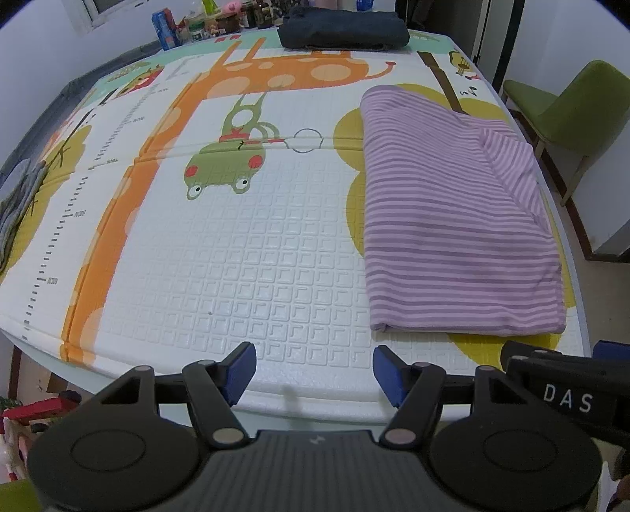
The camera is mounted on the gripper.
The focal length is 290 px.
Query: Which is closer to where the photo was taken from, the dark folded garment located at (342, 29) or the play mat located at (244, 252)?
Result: The play mat.
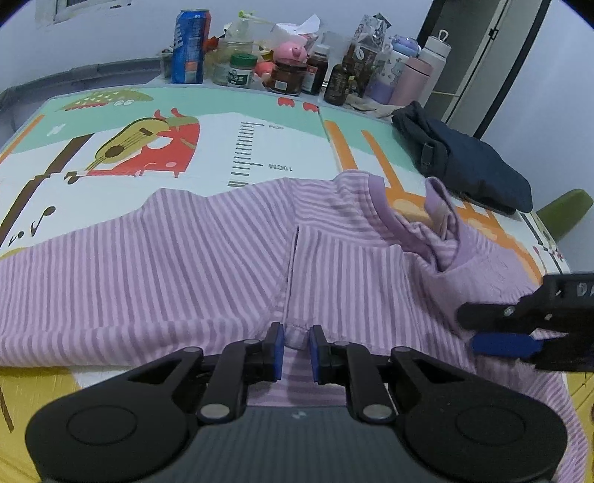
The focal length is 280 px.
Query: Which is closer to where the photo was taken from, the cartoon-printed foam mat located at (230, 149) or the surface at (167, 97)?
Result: The cartoon-printed foam mat located at (230, 149).
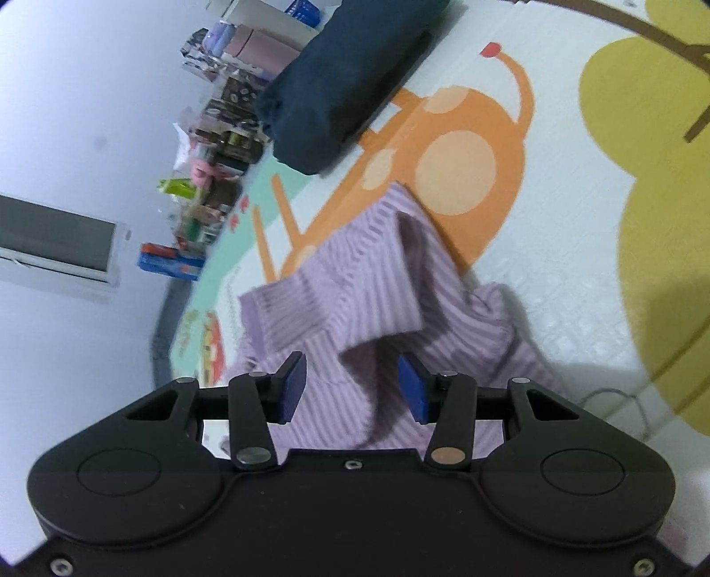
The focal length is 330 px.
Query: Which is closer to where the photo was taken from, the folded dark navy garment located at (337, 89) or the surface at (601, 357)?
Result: The surface at (601, 357).
